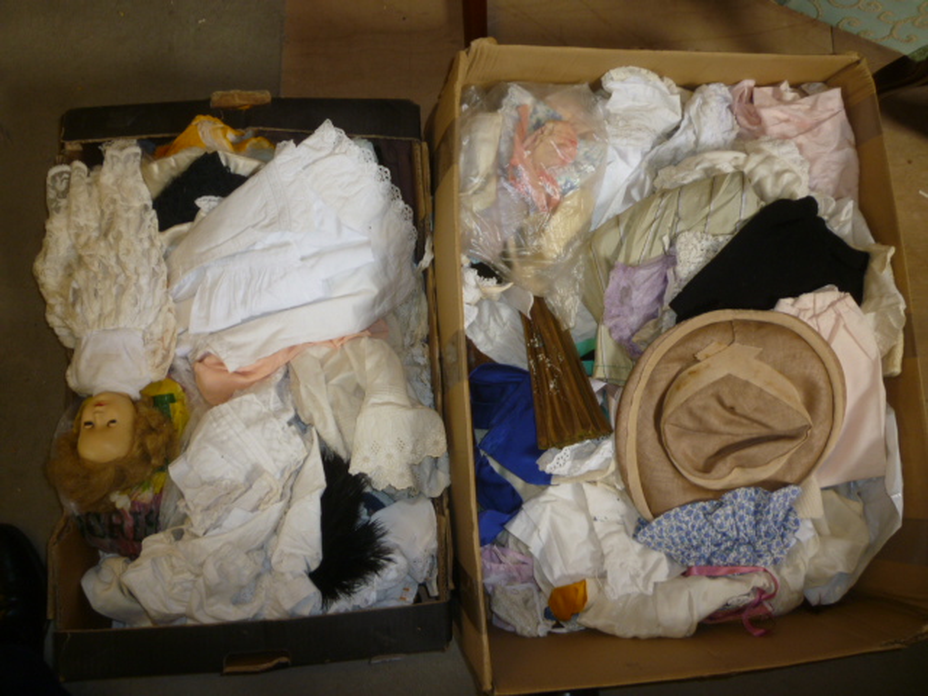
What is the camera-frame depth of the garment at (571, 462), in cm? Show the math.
Opposite edges: (539, 468), (614, 451)
True size across the view ≈ 9.0 cm
Size in pixels = sqrt((614 - 539)^2 + (468 - 451)^2) = 77 px
Focal length ≈ 780 px
Distance from the camera = focal length * true size / size in pixels = 780 * 9.0 / 77 = 91.2 cm
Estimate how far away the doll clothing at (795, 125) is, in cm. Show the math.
Opposite edges: (740, 128), (851, 128)
True size across the view ≈ 14.4 cm
Size in pixels = 851 - 740 = 111 px
Distance from the camera = focal length * true size / size in pixels = 780 * 14.4 / 111 = 101.2 cm
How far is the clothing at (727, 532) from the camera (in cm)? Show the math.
Opposite edges: (635, 531), (800, 525)
True size across the view ≈ 19.1 cm
Size in pixels = sqrt((800 - 635)^2 + (531 - 525)^2) = 165 px
Distance from the camera = focal length * true size / size in pixels = 780 * 19.1 / 165 = 90.3 cm
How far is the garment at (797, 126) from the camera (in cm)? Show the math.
Opposite edges: (740, 128), (851, 128)
True size across the view ≈ 14.4 cm
Size in pixels = 851 - 740 = 111 px
Distance from the camera = focal length * true size / size in pixels = 780 * 14.4 / 111 = 101.2 cm
